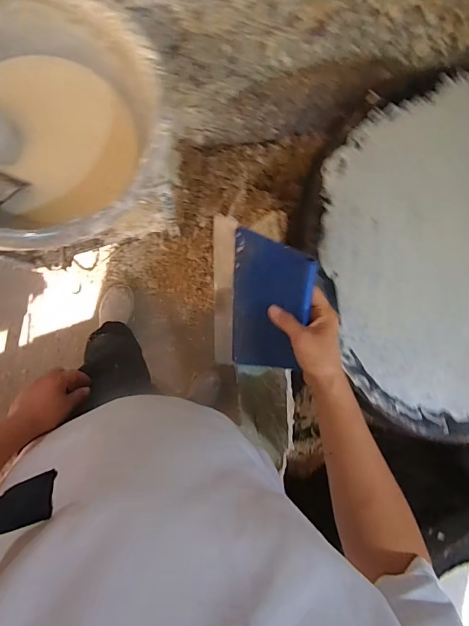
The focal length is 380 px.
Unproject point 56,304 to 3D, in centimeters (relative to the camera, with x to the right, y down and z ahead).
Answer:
(-53.9, -2.9, 121.6)

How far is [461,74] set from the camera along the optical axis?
22.32 inches

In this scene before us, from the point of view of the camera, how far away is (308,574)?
240 millimetres

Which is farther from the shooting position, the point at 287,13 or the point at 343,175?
the point at 287,13

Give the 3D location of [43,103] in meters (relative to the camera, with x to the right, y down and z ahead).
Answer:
(-0.324, -0.362, 0.668)

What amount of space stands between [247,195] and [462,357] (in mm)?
673

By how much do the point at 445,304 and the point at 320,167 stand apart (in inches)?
11.70

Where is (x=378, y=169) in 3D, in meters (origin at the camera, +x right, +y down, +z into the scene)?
(0.232, -0.230, 0.573)

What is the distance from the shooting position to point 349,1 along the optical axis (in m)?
0.62

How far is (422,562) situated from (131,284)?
3.523ft

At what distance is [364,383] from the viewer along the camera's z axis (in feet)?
1.90

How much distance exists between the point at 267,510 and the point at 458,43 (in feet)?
3.27

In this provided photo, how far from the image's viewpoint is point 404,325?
0.58m

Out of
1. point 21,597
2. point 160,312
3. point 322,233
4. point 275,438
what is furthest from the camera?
point 160,312

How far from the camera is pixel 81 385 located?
22.18 inches

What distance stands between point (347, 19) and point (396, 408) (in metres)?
0.71

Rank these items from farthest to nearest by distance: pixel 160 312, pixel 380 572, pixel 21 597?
1. pixel 160 312
2. pixel 380 572
3. pixel 21 597

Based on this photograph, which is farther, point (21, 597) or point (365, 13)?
point (365, 13)

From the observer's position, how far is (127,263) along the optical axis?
1225 millimetres

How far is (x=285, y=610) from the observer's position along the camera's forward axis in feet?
0.70

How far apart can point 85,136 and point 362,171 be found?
0.52 metres

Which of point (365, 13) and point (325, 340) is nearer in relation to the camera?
point (325, 340)

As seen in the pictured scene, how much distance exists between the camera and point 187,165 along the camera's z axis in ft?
3.72
